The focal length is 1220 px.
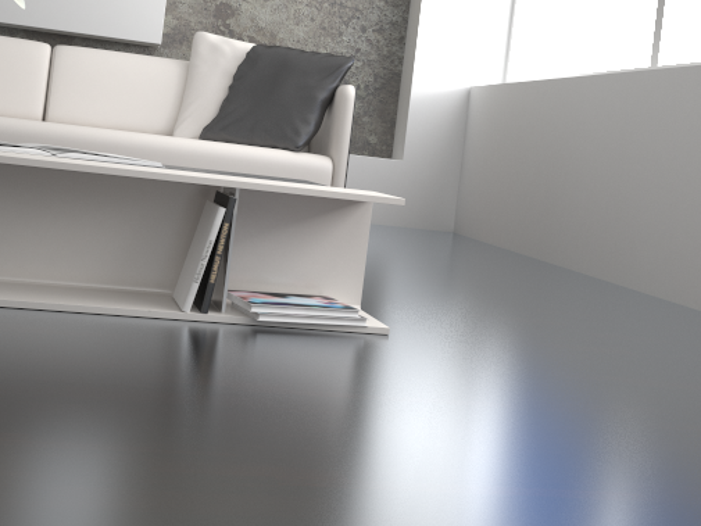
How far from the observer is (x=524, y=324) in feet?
10.8

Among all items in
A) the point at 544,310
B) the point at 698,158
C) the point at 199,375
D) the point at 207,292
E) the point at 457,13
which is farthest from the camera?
the point at 457,13

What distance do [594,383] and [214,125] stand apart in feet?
8.91

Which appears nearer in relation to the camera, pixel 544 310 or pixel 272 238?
pixel 272 238

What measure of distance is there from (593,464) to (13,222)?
5.32 ft

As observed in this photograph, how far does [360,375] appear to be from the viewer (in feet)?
7.51

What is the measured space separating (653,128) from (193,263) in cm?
249

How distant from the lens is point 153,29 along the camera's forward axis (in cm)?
676

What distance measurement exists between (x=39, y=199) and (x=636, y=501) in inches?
68.8

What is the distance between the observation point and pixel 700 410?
2308 mm

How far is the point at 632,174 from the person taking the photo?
4.83 m

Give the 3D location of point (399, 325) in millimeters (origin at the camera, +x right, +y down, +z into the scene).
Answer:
(120, 151, 3010)

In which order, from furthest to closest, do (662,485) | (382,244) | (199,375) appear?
(382,244) > (199,375) > (662,485)

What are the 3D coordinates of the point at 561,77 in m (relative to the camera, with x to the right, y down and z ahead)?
(1.10, -0.97, 6.26)

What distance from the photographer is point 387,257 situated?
494 centimetres

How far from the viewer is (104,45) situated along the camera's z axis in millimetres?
6992

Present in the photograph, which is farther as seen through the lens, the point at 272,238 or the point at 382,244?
the point at 382,244

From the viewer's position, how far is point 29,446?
157 cm

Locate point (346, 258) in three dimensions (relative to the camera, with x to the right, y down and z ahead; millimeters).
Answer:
(-9, -12, 3078)

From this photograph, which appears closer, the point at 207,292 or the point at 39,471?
the point at 39,471

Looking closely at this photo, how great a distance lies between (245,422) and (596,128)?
12.2 ft

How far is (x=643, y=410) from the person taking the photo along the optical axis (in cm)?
225

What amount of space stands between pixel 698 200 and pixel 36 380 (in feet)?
9.54
